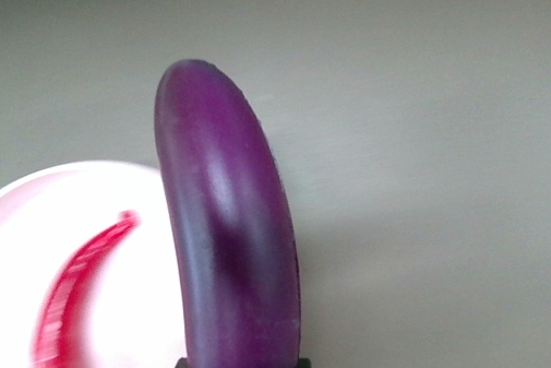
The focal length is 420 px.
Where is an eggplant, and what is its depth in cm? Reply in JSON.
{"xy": [224, 189], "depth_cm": 11.9}
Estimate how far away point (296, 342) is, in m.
0.135
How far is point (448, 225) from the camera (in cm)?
26.8
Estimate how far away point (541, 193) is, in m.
0.268
